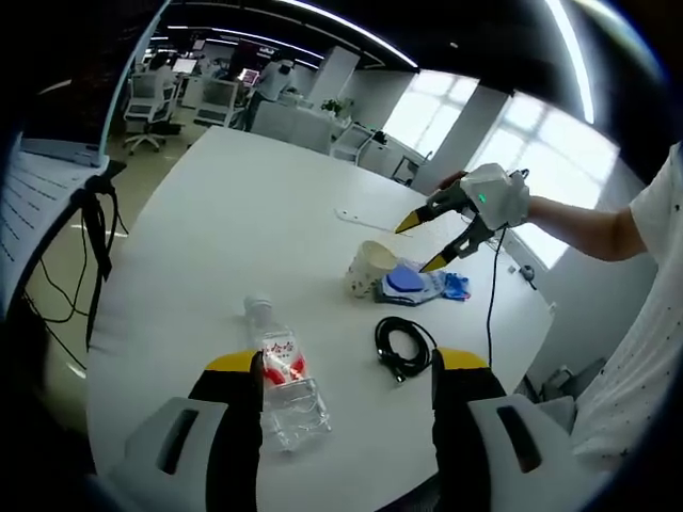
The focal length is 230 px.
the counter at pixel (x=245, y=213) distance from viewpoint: 0.410 m.
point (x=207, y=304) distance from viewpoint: 0.237 m.
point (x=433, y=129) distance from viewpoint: 3.191 m.
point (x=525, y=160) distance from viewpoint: 1.920 m.
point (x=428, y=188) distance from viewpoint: 1.774 m.
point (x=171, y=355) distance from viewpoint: 0.165 m.
